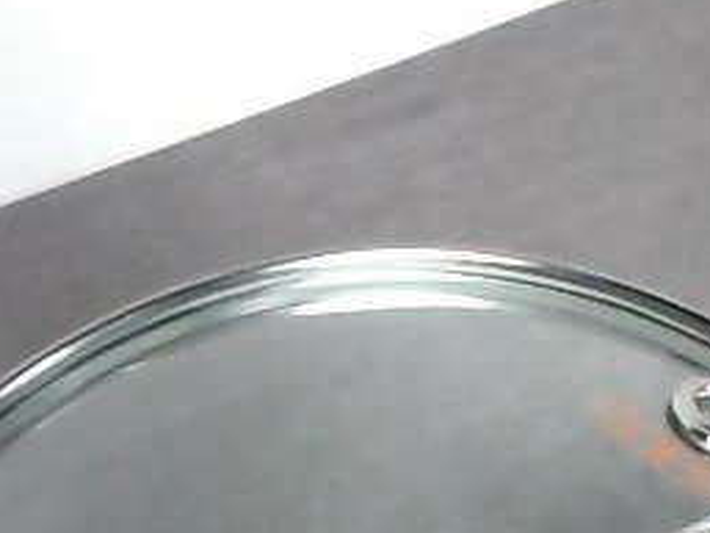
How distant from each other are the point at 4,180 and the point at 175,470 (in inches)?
17.12

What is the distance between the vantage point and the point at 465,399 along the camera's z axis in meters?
0.184

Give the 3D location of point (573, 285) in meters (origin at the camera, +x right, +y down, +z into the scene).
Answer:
(0.033, 0.003, 0.188)

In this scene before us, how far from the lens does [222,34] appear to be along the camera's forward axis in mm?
591

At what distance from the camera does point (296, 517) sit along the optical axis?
0.182 m

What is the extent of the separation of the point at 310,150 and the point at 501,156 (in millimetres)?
92

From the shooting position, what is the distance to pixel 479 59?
2.155 feet

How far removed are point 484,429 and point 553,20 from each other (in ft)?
1.727

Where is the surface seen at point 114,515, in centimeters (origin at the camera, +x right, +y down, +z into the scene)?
(-3.3, 3.5, 17.6)

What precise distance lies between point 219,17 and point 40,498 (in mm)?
435

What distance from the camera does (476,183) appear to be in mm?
602

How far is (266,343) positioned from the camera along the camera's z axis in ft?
0.605

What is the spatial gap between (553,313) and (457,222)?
40.1 cm

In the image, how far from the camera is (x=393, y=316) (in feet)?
0.617

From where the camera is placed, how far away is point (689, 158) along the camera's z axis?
0.614 m

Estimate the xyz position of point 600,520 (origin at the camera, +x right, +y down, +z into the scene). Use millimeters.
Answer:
(34, 35, 170)

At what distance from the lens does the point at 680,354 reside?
18.0cm
